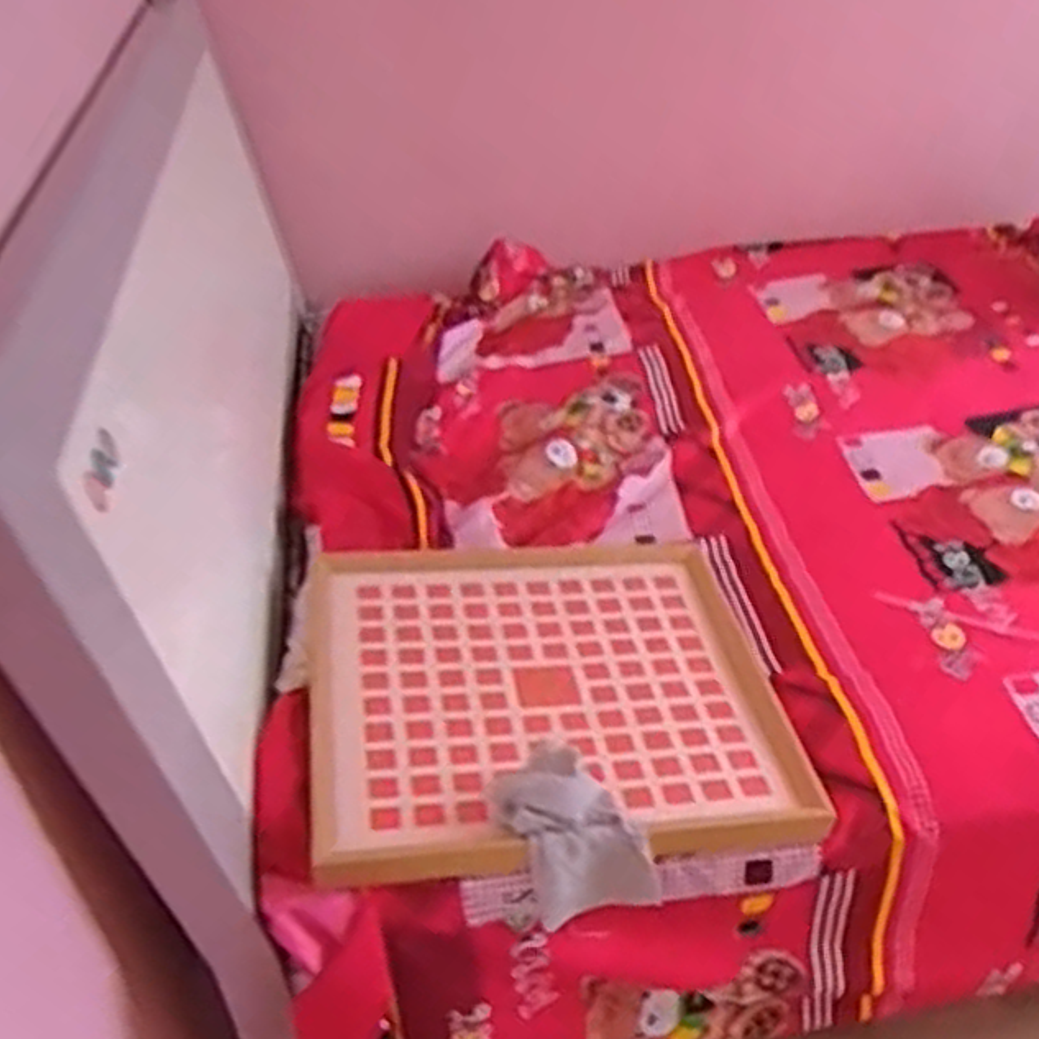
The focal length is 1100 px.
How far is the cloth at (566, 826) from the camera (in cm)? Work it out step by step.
Endpoints: (539, 746), (605, 908)
Physical span: about 16.1 cm
Span in pixels = sqrt((605 - 539)^2 + (908 - 746)^2) = 175 px
Distance from the camera = focal length * physical span / span in pixels = 1100 * 16.1 / 175 = 101.2 cm
